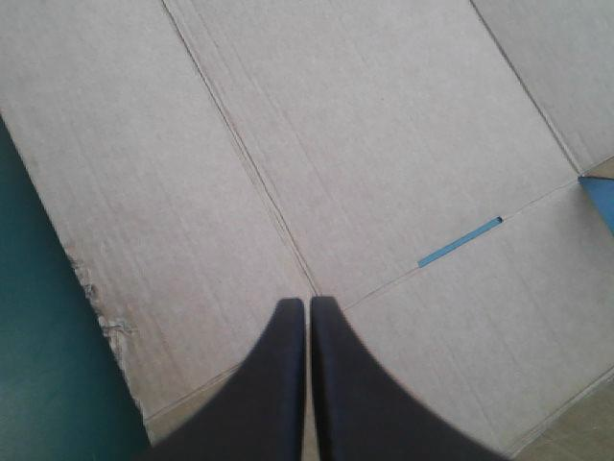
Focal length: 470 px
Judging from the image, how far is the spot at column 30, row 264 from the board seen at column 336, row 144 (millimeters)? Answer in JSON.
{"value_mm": 169}

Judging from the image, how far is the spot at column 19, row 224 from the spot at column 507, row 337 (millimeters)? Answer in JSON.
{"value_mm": 263}

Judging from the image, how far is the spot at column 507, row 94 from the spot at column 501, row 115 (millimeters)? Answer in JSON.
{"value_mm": 16}

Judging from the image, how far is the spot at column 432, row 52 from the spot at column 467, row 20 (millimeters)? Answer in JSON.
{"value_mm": 36}

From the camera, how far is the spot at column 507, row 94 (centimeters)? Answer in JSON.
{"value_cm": 30.3}

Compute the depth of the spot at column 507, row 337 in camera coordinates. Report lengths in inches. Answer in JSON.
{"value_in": 10.5}

